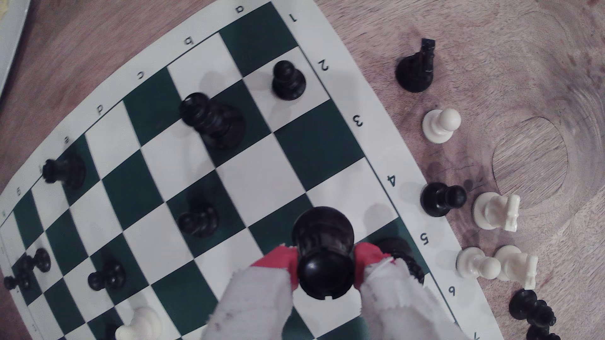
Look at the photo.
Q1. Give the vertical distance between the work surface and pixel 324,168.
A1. 0.0 centimetres.

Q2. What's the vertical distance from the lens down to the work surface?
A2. 21.2 centimetres.

